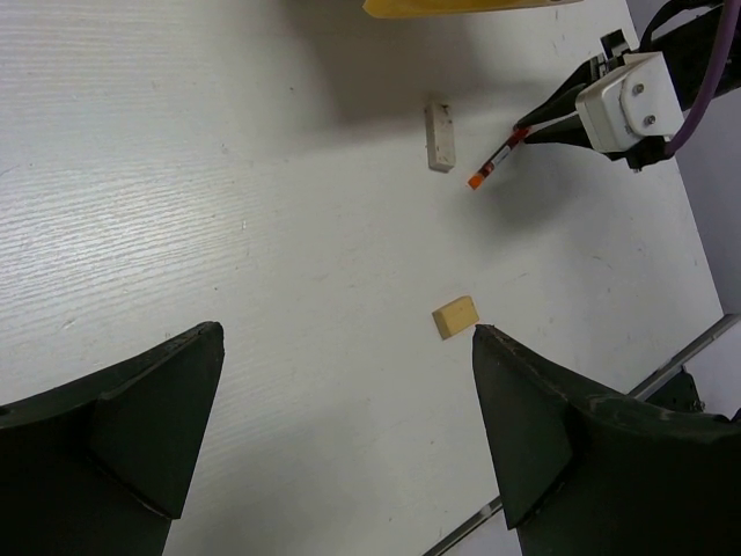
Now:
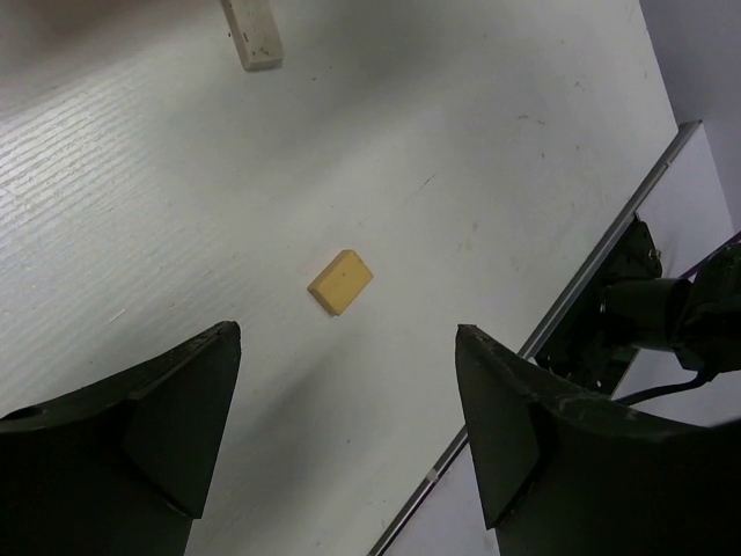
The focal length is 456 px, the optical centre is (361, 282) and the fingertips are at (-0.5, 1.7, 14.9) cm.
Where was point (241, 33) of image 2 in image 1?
[435, 145]
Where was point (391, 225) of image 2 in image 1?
[495, 293]
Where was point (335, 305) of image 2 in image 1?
[450, 327]
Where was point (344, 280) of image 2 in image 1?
[460, 313]
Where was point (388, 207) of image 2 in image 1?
[495, 281]
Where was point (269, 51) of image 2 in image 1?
[448, 159]
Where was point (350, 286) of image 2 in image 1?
[463, 319]
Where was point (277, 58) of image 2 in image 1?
[451, 165]
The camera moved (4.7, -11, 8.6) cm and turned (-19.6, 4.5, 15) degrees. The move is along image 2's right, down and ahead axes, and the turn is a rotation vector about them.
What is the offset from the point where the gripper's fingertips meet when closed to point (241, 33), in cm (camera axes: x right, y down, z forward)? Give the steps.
In image 1: (435, 145)
Lens distortion: small
Corrected for the turn = (435, 145) rotated by (19.6, -4.5, -15) degrees = (342, -63)
Parallax in x = 342 - 241 = 101 px
Pixels from centre = 342 - 361 = -19 px
Depth = (focal length * move right - pixels from centre * move ahead) / parallax = (456 * 4.7 - (-19) * 8.6) / 101 = (2143.2 - (-163.4)) / 101 = 2306.6 / 101 = 22.8 cm
Right of the camera ~ -6.1 cm
Down from the camera ~ -12.6 cm
Offset = (right, down, depth) - fingertips = (-6.1, -12.6, 22.8) - (-0.5, 1.7, 14.9) = (-5.6, -14.3, 7.9) cm
Between the fingers? no
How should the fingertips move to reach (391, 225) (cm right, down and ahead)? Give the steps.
In image 1: (495, 293)
Lens distortion: small
Corrected for the turn = (495, 293) rotated by (19.6, -4.5, -15) degrees = (441, 102)
Parallax in y = 102 - 225 = -123 px
Pixels from centre = 102 - 282 = -180 px
Depth = (focal length * move down - pixels from centre * move ahead) / parallax = (456 * (-11) - (-180) * 8.6) / (-123) = (-5016 - (-1548)) / (-123) = -3468 / (-123) = 28.2 cm
Right of the camera = (x - centre x) * depth / focal length = (391 - 361) * 28.2 / 456 = 1.9 cm
Down from the camera = (y - centre y) * depth / focal length = (225 - 282) * 28.2 / 456 = -3.5 cm
Offset = (right, down, depth) - fingertips = (1.9, -3.5, 28.2) - (-0.5, 1.7, 14.9) = (2.4, -5.2, 13.3) cm
Between the fingers? no
